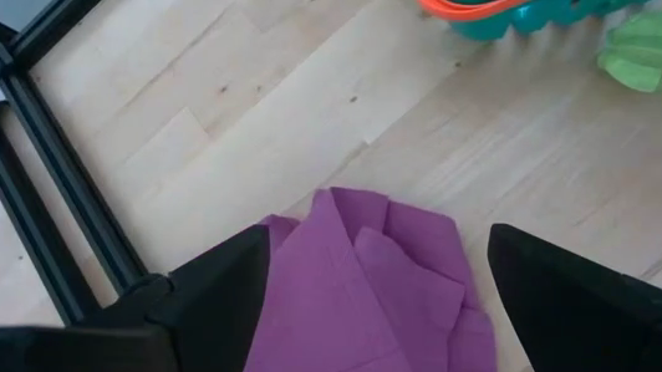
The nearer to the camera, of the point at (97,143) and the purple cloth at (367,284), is the purple cloth at (367,284).
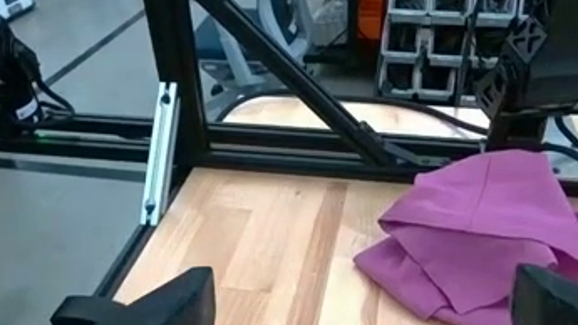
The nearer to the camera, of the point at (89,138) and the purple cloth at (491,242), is the purple cloth at (491,242).
